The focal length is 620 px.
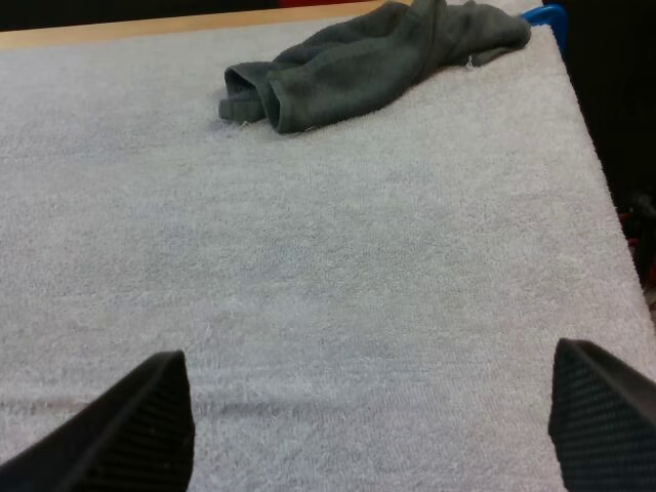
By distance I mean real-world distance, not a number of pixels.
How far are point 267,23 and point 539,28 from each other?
0.922 feet

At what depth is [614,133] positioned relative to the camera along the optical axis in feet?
3.300

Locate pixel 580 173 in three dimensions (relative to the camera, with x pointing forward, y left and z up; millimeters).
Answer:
(465, -181, 61)

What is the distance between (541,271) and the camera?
40.7 centimetres

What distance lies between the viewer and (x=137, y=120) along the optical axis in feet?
1.904

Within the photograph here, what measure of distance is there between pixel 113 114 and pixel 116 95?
1.25 inches

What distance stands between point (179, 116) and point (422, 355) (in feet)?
1.115

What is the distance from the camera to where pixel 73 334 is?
1.355 ft

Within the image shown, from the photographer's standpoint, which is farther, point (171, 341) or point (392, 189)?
point (392, 189)

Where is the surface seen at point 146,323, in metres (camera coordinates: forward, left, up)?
(0.413, 0.125, -0.045)

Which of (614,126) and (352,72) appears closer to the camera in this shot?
(352,72)

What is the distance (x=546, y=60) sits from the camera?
0.573m

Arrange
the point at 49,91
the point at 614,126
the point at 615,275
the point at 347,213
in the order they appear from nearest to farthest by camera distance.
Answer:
the point at 615,275 < the point at 347,213 < the point at 49,91 < the point at 614,126

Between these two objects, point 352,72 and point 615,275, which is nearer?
point 615,275

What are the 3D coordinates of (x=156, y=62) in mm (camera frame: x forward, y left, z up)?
(650, 185, 200)

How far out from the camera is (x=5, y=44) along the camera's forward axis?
0.724 m

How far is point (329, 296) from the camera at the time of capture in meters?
0.411

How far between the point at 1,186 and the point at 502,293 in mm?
422

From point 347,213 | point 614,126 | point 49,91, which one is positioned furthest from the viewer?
point 614,126

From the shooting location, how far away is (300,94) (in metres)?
0.542

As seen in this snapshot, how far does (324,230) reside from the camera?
0.455m

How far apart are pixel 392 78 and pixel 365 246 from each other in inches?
7.47

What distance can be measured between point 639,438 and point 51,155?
56.7 centimetres
